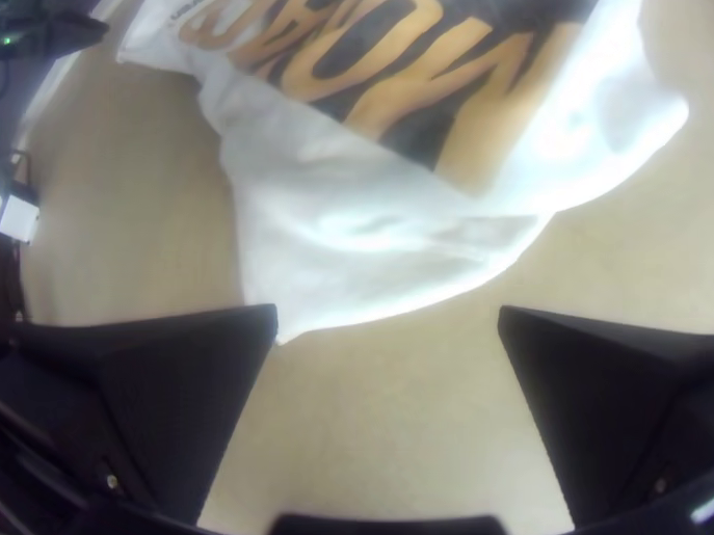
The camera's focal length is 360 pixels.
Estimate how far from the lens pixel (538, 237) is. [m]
0.151 metres

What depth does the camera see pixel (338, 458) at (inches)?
6.4 inches

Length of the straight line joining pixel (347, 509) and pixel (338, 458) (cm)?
3.1 centimetres

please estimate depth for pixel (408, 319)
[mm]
165 millimetres

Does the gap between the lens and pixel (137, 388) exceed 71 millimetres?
No

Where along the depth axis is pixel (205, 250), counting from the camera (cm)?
21.3 centimetres

